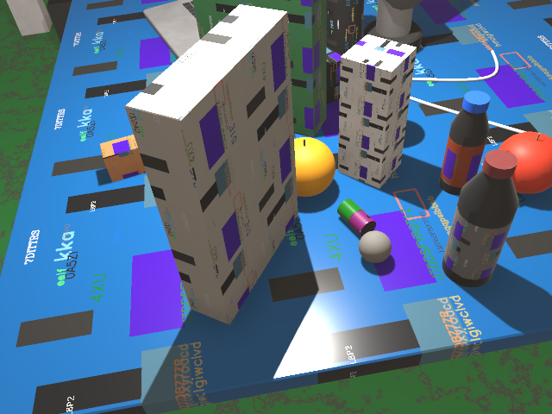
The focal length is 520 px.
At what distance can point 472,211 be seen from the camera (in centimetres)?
53.9

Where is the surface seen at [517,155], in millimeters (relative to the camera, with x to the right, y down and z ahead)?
(310, -66, 672)

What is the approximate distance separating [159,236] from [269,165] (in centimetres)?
21.7

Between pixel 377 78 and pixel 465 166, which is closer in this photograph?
pixel 377 78

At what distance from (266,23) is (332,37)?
49.5 centimetres

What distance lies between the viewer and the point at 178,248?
532 millimetres

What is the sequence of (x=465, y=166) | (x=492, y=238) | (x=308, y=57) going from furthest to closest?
1. (x=308, y=57)
2. (x=465, y=166)
3. (x=492, y=238)

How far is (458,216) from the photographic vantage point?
22.24 inches

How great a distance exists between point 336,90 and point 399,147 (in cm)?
19.8

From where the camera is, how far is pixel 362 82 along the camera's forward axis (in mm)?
642

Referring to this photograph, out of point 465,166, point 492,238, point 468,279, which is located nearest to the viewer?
point 492,238

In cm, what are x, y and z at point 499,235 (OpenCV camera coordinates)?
(23.6, 3.0, 55.2)

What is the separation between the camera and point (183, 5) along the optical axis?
1185 millimetres

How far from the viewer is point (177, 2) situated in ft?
3.94

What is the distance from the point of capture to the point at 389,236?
26.72 inches

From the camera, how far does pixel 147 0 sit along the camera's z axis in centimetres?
124.7

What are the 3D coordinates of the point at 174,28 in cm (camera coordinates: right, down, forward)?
(-21.7, -38.3, 111.0)

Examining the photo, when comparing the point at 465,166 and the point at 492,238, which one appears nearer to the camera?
the point at 492,238

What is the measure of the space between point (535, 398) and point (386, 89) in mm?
1046

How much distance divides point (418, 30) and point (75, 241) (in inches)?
28.16

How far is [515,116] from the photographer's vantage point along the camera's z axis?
32.91 inches

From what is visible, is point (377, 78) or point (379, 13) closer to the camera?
point (377, 78)

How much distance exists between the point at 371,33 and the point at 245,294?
0.61 metres
